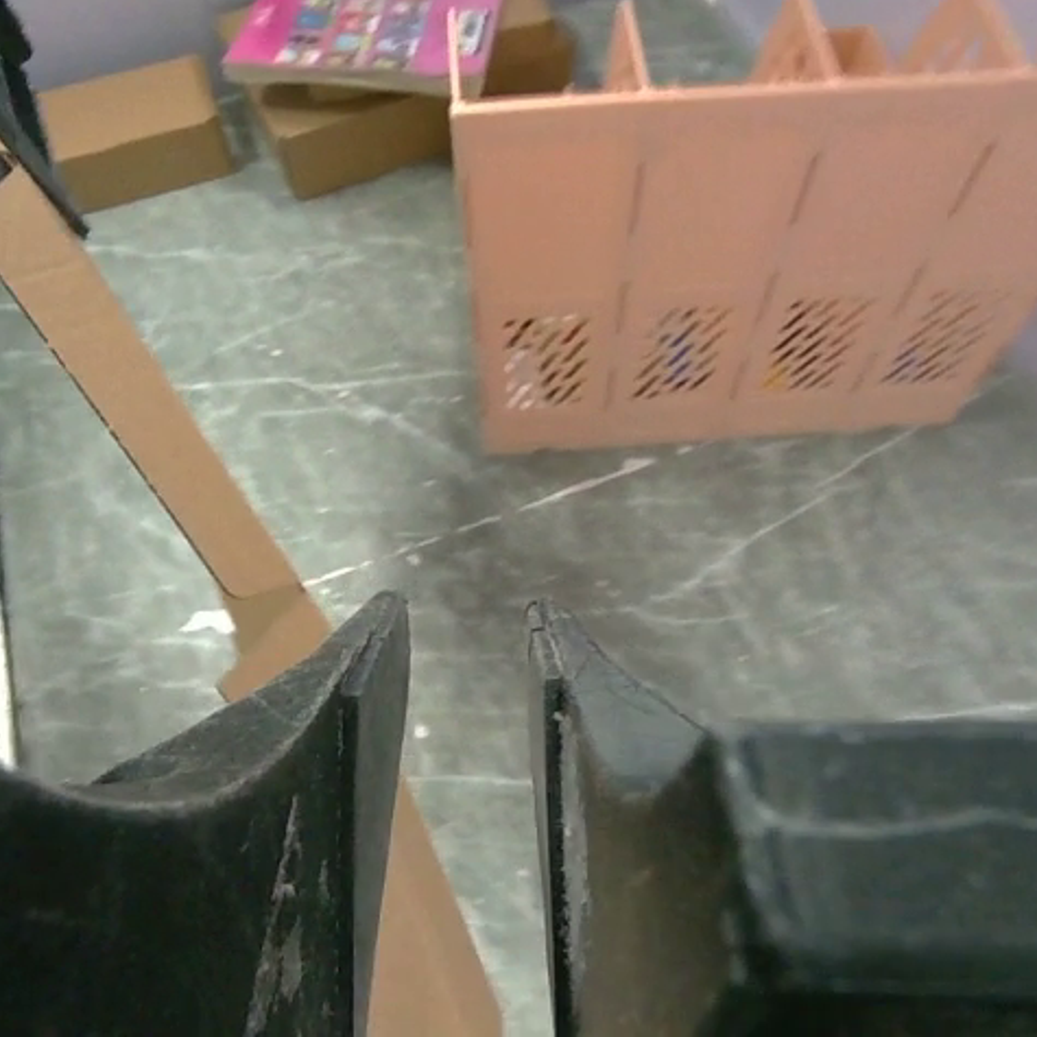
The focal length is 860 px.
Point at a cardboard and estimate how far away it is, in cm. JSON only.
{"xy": [138, 132], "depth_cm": 69.3}
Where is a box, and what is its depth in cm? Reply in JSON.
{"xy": [341, 142], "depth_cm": 69.0}
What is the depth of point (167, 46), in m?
0.772
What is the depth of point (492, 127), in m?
0.362
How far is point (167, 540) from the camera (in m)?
0.573
